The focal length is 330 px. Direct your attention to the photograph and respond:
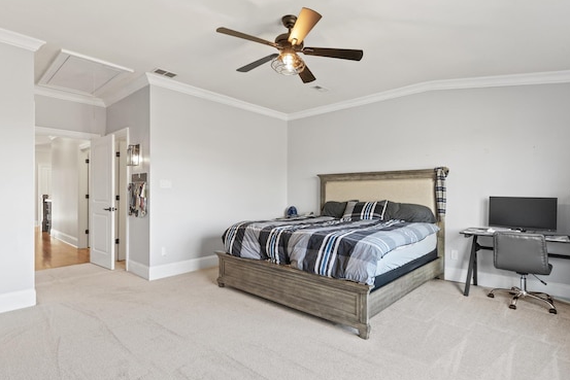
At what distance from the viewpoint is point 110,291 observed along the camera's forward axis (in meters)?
3.81

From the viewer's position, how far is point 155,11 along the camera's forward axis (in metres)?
2.76

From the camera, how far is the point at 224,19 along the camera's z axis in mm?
2840

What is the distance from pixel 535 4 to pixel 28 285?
5.18 m

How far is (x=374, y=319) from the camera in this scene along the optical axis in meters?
2.93

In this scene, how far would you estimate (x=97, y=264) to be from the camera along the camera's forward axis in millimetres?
5166

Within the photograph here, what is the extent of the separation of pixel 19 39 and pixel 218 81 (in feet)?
6.80

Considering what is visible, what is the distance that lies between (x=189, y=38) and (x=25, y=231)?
2.53m

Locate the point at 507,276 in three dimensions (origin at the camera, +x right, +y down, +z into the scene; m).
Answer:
(2.68, 1.04, 3.84)

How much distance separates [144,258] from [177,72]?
8.17 feet

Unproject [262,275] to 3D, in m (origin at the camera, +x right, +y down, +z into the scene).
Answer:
(-0.23, 0.90, 3.41)

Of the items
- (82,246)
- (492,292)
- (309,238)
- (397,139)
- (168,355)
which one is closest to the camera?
(168,355)

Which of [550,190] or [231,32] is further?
[550,190]

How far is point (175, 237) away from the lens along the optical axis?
4607 millimetres

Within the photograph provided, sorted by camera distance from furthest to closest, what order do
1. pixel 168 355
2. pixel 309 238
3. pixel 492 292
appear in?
pixel 492 292
pixel 309 238
pixel 168 355

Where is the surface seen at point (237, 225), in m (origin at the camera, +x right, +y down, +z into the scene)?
(-0.56, 0.42, 3.88)

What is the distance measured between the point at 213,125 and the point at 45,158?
340 inches

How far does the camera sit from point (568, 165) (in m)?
3.56

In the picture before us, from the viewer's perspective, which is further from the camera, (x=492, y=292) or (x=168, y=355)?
(x=492, y=292)

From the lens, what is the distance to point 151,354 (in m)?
2.34

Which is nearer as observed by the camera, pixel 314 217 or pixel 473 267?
pixel 473 267

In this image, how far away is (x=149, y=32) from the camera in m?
3.12

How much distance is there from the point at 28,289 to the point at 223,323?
2.09 m
